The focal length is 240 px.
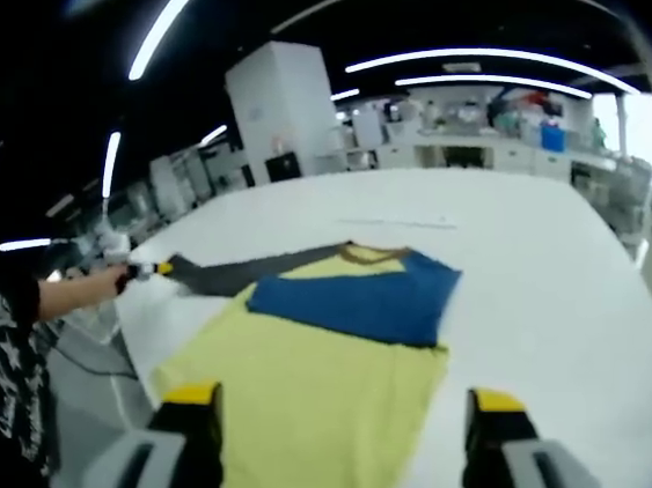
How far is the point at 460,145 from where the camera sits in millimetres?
1988

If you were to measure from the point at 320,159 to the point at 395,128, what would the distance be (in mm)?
1066

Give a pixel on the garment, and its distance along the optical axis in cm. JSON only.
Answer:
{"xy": [330, 357], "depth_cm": 25.8}

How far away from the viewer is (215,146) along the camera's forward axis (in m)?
5.105

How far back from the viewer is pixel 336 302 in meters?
0.341

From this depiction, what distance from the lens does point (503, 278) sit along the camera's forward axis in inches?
11.45

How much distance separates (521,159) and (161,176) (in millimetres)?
6030

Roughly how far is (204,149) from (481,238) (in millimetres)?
6037

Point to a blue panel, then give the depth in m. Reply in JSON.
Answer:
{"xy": [353, 302], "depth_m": 0.329}

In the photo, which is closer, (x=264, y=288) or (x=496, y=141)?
(x=264, y=288)

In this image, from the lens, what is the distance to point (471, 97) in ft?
14.999

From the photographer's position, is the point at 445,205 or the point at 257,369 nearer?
the point at 257,369

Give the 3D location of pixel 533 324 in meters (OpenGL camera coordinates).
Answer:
(0.250, -0.089, -0.203)

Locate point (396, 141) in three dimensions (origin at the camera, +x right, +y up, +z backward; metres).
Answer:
(0.717, 1.093, -2.325)

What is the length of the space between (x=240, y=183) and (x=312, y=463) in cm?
576.4

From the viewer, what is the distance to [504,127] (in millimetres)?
3864

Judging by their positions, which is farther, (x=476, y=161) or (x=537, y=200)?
(x=476, y=161)

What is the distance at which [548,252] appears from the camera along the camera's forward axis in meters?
0.303

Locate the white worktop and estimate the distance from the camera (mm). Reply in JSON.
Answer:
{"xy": [537, 265], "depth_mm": 287}

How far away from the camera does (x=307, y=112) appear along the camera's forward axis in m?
2.758
